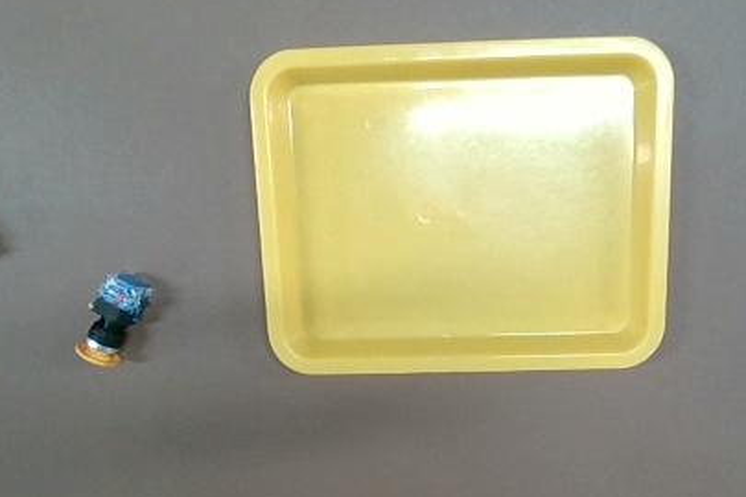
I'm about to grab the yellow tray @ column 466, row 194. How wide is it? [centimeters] 33.2
